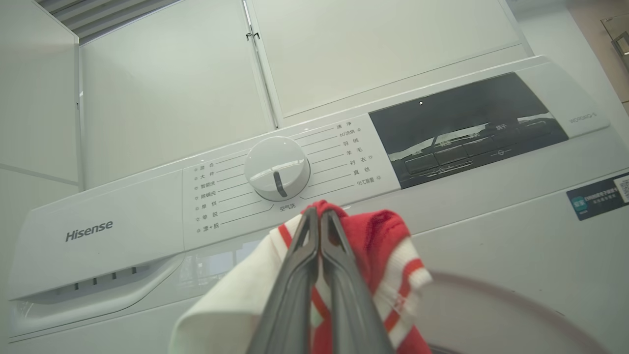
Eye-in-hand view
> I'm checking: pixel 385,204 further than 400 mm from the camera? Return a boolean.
False
